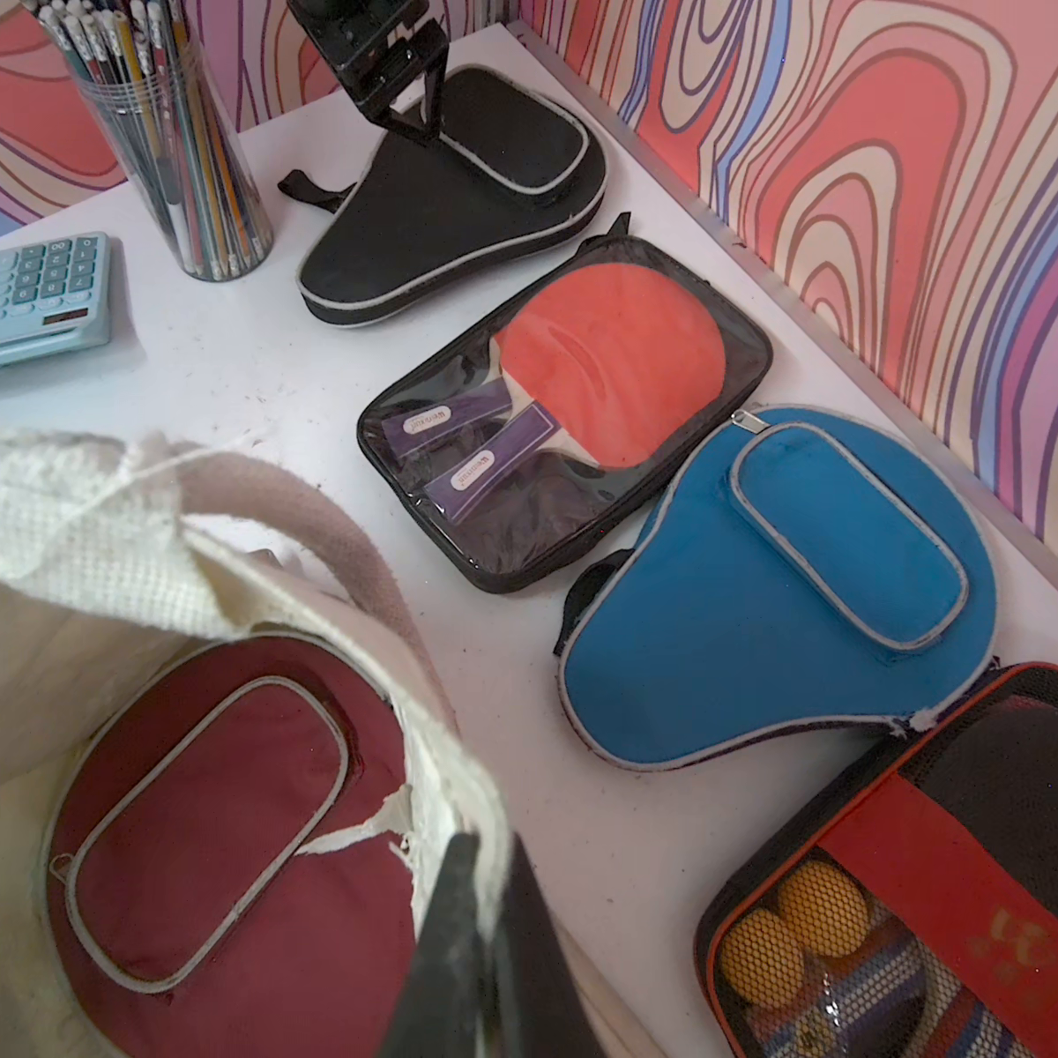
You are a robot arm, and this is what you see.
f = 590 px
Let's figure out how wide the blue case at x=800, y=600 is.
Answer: About 25.5 centimetres, judging by the image.
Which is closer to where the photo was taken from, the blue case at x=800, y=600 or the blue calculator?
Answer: I'd say the blue case.
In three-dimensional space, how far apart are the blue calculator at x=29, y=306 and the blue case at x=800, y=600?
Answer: About 59.1 centimetres, straight-line.
